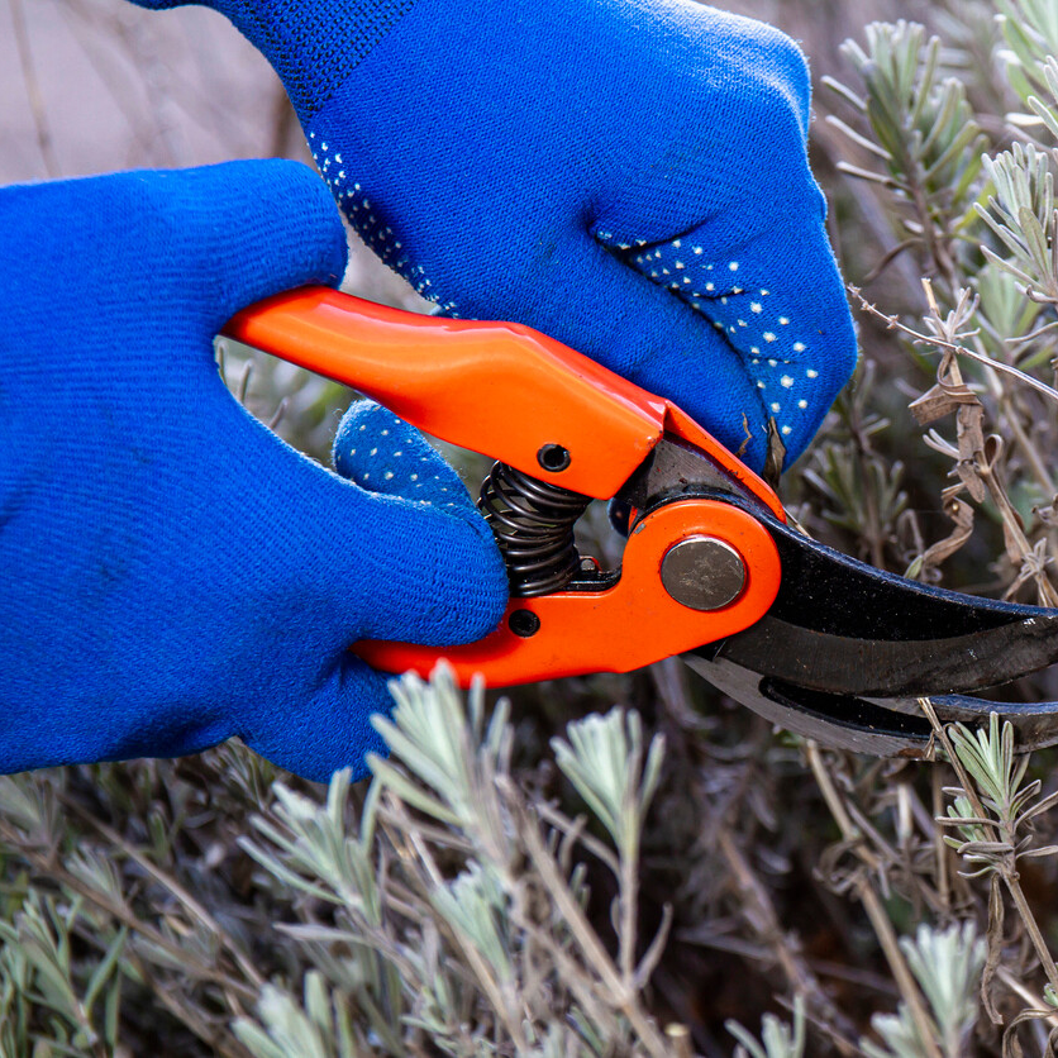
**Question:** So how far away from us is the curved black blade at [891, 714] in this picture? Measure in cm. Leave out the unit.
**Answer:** 27.4

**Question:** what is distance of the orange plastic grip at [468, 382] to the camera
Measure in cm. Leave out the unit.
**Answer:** 25.7

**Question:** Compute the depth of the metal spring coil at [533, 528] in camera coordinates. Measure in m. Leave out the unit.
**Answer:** 0.274

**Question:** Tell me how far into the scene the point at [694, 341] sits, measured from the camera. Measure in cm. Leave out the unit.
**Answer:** 27.8

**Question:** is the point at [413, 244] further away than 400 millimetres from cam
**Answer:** no

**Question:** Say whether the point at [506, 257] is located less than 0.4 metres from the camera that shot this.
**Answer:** yes

